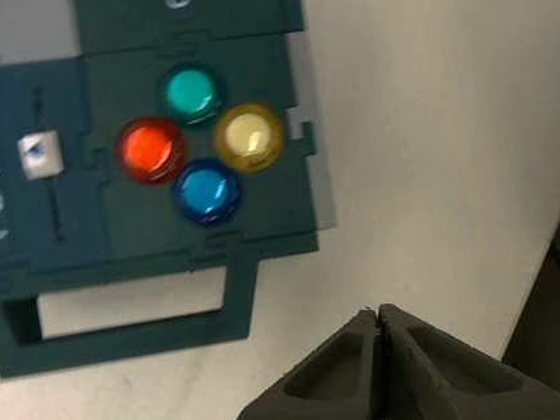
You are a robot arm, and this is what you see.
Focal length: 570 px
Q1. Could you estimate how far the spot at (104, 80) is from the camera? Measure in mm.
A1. 287 millimetres.

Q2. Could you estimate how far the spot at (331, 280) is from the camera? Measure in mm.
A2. 372 millimetres.

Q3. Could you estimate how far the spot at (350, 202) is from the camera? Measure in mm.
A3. 375 millimetres.

